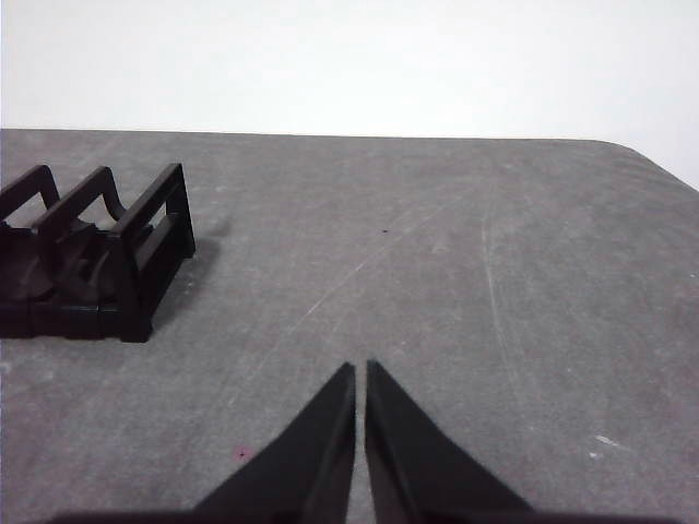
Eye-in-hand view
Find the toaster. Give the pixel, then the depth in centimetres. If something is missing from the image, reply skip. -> skip
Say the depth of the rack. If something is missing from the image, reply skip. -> approximately 35.0 cm
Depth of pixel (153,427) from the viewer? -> approximately 26.1 cm
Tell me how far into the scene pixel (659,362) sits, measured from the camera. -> approximately 31.9 cm
